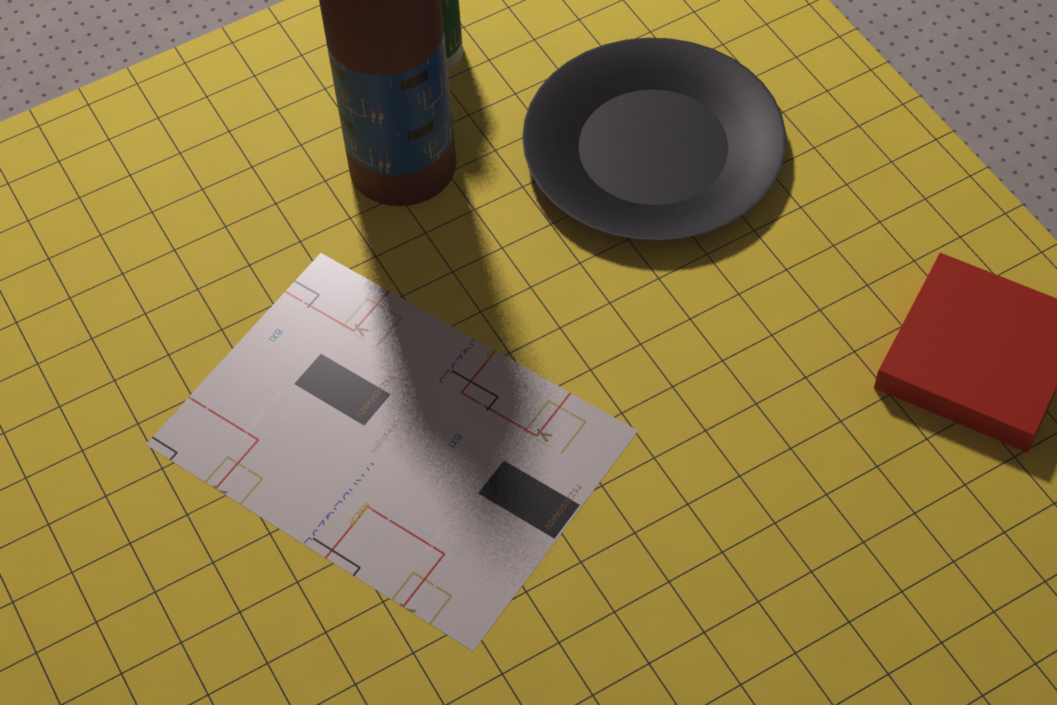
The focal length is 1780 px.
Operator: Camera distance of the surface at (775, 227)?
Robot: 1.41 m
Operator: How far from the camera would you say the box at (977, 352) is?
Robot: 1.31 m
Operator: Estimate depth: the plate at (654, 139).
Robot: 1.46 m
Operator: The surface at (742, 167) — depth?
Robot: 1.43 m
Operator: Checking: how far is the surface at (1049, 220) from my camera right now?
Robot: 2.29 m
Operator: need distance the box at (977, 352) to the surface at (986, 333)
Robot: 0.02 m
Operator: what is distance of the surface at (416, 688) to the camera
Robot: 1.21 m
